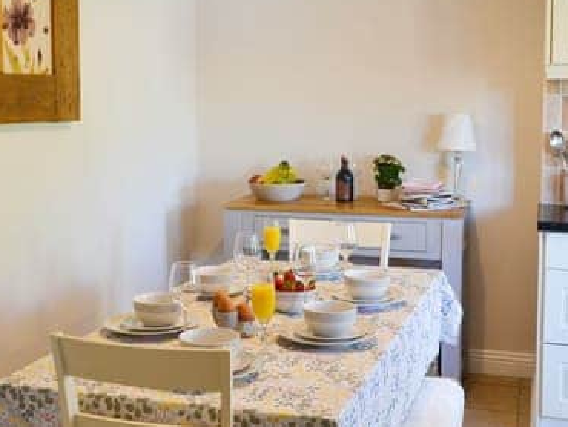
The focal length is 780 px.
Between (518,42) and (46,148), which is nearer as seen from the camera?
(46,148)

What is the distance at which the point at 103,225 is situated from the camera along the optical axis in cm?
341

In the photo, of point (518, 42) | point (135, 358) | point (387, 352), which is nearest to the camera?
point (135, 358)

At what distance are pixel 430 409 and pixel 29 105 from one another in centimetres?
173

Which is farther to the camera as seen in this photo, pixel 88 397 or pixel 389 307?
pixel 389 307

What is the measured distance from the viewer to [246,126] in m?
4.12

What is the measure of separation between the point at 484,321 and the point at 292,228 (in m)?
1.33

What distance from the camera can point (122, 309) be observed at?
140 inches

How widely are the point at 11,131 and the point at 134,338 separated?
119 centimetres

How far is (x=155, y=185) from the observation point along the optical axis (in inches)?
151

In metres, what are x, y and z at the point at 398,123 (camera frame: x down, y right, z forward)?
(-0.45, 0.57, 3.83)

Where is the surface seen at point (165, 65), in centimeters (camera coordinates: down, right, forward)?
(-73, -58, 383)

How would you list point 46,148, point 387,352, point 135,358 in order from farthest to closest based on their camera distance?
point 46,148, point 387,352, point 135,358

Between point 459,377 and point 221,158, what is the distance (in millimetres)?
1656

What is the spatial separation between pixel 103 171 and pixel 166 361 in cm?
200

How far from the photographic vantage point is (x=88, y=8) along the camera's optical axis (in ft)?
10.5

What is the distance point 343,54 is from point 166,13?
90 centimetres

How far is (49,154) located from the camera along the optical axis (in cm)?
303

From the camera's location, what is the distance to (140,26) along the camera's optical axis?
141 inches

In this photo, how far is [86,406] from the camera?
5.55 feet

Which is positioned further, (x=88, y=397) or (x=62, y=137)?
(x=62, y=137)

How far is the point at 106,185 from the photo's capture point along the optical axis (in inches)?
134

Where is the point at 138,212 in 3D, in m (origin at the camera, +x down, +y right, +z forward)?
(-0.01, -0.67, 3.68)
